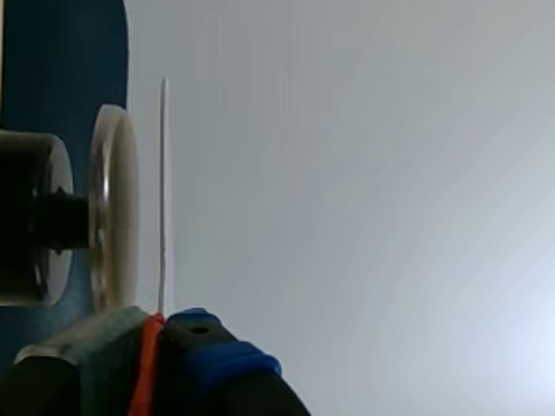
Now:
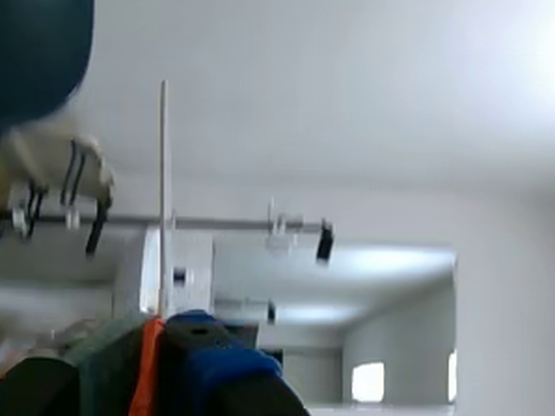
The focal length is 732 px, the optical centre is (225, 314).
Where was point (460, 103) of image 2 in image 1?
[449, 404]
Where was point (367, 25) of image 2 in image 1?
[355, 336]
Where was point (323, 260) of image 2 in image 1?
out of view
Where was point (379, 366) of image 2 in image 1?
out of view
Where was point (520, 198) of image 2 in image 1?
out of view
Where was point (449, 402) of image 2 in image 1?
out of view
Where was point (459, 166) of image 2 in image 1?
out of view
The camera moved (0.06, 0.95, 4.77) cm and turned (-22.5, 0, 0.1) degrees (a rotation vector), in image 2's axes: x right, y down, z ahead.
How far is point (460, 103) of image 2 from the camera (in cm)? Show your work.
Match in image 1: (449, 404)
Lens distortion: small
Corrected for the turn = (449, 404) rotated by (22.5, 0, -0.1) degrees = (456, 111)
Parallax in y = 111 - 103 = 8 px, too small to triangulate
Estimated depth ≈ 192.4 cm
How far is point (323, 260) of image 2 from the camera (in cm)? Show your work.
Match in image 1: out of view, so can't triangulate
Estimated depth ≈ 191.5 cm
